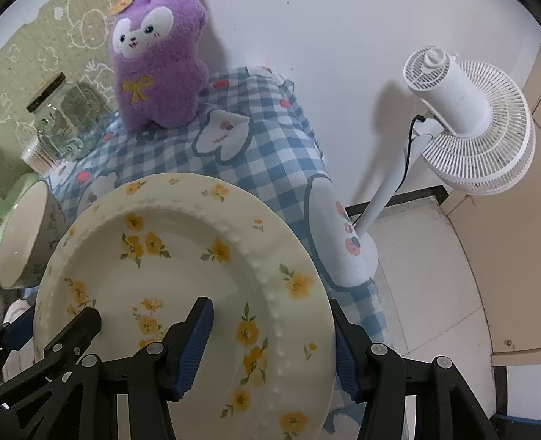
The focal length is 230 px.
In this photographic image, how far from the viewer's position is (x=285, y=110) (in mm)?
258

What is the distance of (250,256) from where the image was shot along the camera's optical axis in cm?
10.7

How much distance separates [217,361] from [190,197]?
92 mm

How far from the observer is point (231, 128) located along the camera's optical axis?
240mm

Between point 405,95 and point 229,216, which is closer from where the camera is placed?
point 229,216

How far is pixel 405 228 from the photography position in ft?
3.12

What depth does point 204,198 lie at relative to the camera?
0.412 feet

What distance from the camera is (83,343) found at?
86 millimetres

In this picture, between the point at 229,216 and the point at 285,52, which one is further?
the point at 285,52

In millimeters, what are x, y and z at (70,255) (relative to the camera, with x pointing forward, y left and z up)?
(117, 139, -20)

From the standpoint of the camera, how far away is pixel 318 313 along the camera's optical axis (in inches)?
3.63

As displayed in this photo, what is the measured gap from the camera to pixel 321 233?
0.18m

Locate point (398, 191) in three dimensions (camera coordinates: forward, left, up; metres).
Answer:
(0.913, -0.561, 0.136)

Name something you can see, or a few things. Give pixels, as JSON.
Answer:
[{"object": "white fan", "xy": [469, 124]}]

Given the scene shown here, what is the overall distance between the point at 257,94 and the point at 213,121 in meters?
0.07

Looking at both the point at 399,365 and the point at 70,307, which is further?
the point at 70,307

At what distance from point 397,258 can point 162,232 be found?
3.236 ft

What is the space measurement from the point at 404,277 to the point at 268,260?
0.96m
